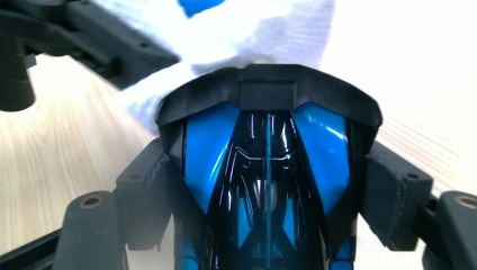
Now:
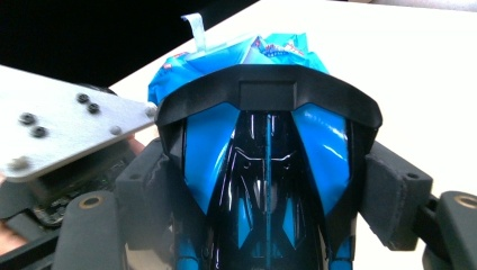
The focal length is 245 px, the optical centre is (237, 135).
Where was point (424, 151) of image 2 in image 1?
[410, 109]
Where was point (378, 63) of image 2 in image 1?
[371, 21]
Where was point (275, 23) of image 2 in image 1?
out of view
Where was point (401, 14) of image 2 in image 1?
out of view
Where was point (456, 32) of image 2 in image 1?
out of view
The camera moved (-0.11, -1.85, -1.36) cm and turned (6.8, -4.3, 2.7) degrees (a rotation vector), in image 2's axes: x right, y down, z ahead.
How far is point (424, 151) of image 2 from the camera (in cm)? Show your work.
Match in image 1: (410, 109)
Lens distortion: small
Corrected for the turn = (410, 109) rotated by (-6.8, 4.3, -2.7) degrees = (437, 129)
Disparity in y = 129 - 151 = -22 px
Pixels from centre = 129 - 135 = -6 px
Depth = (focal length · move down - pixels from centre · move ahead) / disparity = (245 · (-1.85) - (-6) · (-1.36)) / (-22) = (-453.25 - 8.16) / (-22) = -461.41 / (-22) = 21.0 cm
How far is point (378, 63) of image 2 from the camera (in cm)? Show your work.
Match in image 1: (371, 21)
Lens distortion: small
Corrected for the turn = (371, 21) rotated by (-6.8, 4.3, -2.7) degrees = (384, 44)
Disparity in y = 44 - 63 = -19 px
Pixels from centre = 44 - 135 = -91 px
Depth = (focal length · move down - pixels from centre · move ahead) / disparity = (245 · (-1.85) - (-91) · (-1.36)) / (-19) = (-453.25 - 123.76) / (-19) = -577.01 / (-19) = 30.4 cm
